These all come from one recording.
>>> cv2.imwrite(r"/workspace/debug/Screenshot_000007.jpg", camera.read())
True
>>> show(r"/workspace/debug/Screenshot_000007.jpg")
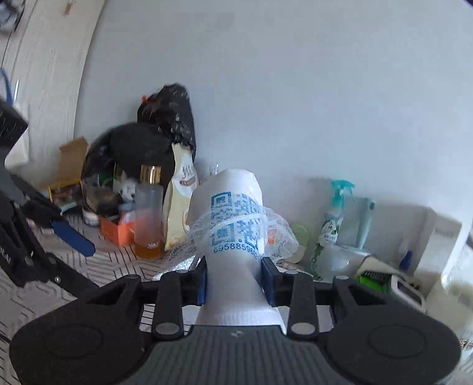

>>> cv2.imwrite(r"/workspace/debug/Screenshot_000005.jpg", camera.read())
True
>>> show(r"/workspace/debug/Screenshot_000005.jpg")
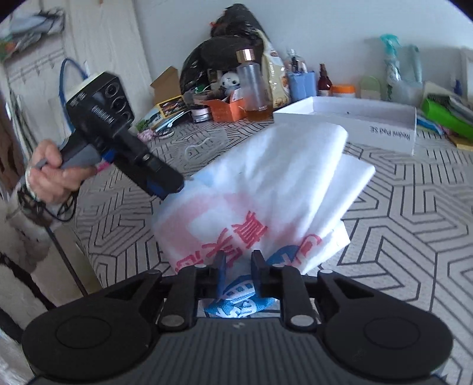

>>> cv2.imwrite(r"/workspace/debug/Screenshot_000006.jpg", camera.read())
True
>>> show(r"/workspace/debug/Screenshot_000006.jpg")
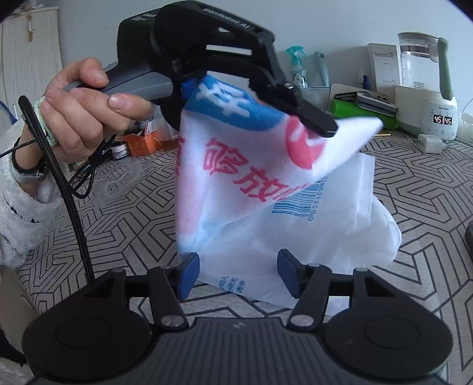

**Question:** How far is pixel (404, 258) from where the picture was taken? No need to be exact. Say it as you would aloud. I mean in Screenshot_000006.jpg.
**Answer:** Fourteen centimetres

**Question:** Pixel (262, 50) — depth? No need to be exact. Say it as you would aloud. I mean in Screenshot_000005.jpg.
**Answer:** Forty-three centimetres

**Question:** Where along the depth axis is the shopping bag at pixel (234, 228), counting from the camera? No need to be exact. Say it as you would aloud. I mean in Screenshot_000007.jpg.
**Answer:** Thirteen centimetres

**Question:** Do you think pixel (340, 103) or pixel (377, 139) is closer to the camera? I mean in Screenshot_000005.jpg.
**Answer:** Pixel (377, 139)

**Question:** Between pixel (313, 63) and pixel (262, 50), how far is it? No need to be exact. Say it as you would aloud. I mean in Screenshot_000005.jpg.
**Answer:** Nineteen centimetres

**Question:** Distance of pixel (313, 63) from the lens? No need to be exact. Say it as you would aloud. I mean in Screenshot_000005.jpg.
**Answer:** Fifty-two centimetres

